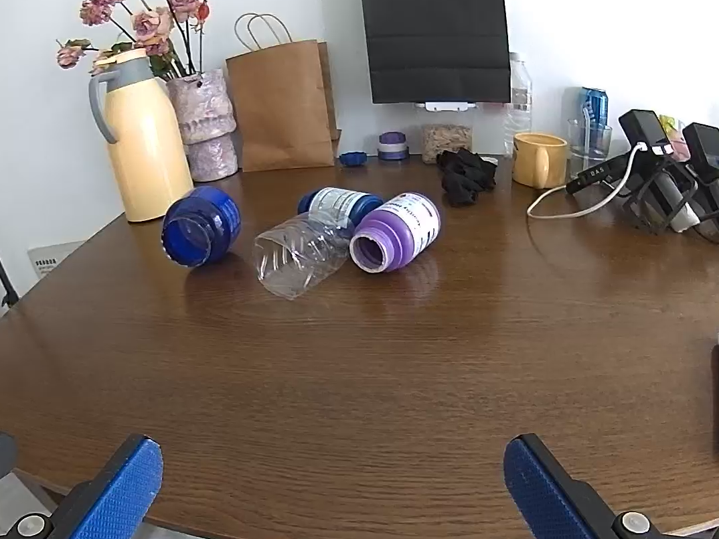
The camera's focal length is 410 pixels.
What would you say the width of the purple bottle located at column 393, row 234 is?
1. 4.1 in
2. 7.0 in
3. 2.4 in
3
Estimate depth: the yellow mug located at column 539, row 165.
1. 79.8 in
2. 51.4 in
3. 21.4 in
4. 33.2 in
3
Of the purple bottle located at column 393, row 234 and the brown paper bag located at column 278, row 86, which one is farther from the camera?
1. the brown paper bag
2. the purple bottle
1
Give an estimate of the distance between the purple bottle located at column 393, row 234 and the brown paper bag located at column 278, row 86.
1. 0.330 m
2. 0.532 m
2
